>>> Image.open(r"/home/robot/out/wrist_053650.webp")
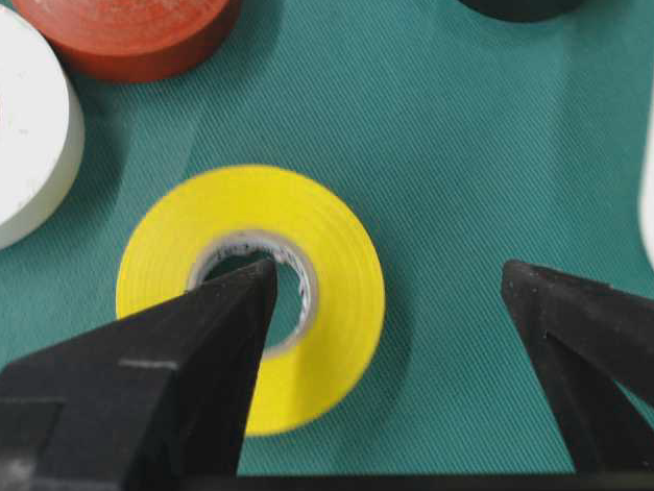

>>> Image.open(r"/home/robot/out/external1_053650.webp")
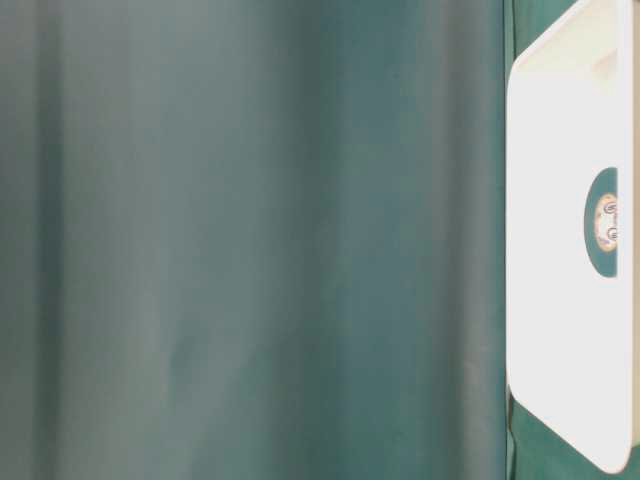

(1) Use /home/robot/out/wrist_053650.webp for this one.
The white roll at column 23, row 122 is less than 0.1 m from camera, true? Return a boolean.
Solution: False
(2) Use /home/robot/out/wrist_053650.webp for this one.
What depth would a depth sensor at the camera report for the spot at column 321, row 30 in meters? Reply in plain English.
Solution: Measured from the camera, the spot at column 321, row 30 is 0.230 m away.
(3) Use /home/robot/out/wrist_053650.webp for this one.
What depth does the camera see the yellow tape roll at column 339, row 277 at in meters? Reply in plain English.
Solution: As far as I can tell, the yellow tape roll at column 339, row 277 is 0.192 m from the camera.
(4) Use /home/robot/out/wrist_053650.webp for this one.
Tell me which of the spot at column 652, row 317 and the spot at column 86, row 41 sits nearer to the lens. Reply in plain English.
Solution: Between the spot at column 652, row 317 and the spot at column 86, row 41, the one that comes first in depth is the spot at column 652, row 317.
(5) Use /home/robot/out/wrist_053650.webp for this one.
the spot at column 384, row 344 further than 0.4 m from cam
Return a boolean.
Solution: False
